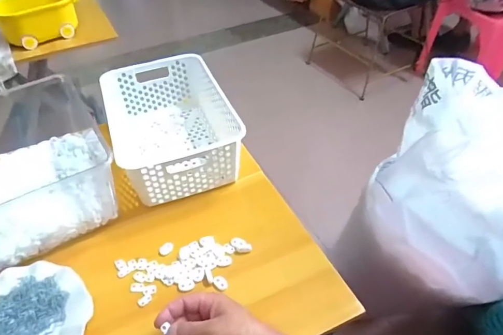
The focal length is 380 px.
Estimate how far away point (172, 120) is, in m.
0.653
